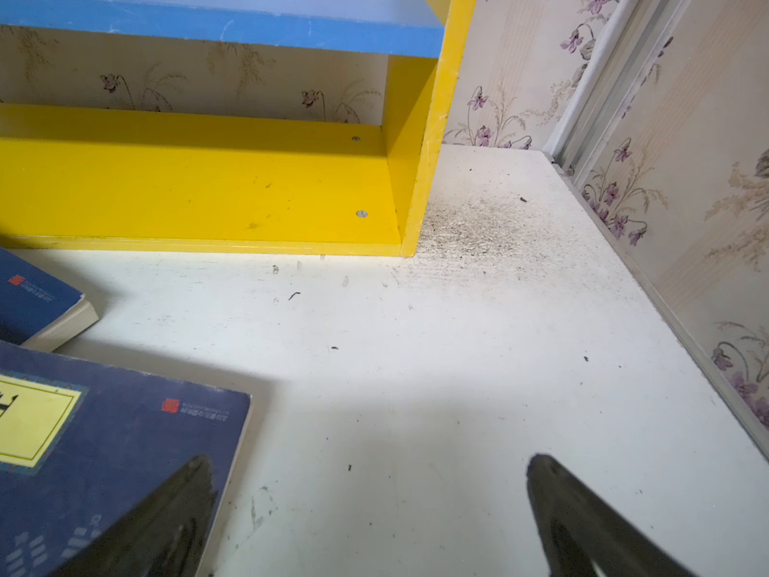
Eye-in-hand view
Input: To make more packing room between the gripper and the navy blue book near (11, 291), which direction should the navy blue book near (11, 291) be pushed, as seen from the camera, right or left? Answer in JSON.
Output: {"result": "left"}
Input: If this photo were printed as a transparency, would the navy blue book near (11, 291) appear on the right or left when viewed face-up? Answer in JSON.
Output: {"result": "left"}
